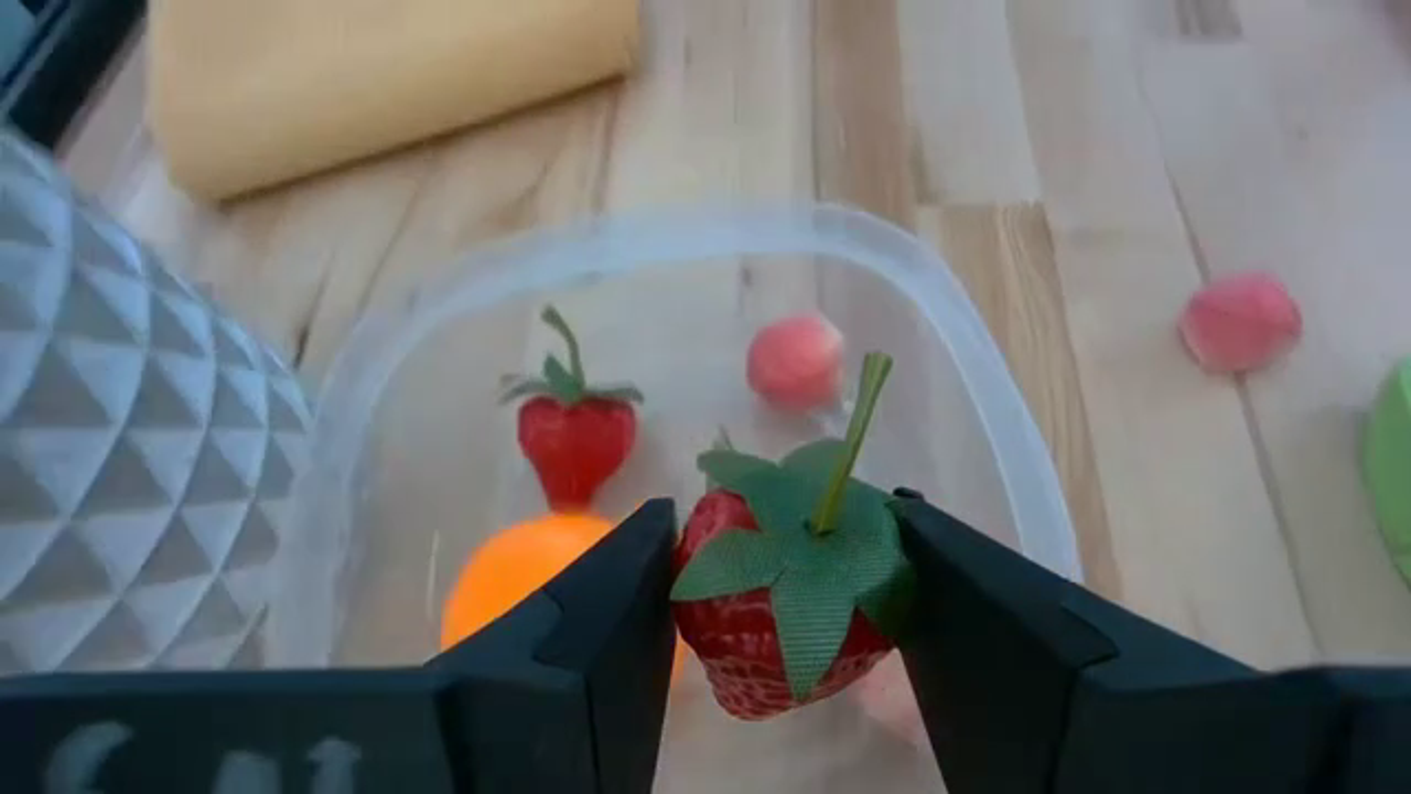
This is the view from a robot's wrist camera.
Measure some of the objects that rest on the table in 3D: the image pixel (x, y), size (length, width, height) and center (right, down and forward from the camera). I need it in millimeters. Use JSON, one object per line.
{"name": "green object", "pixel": [567, 384], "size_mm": [39, 26, 36], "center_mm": [-39, 0, 207]}

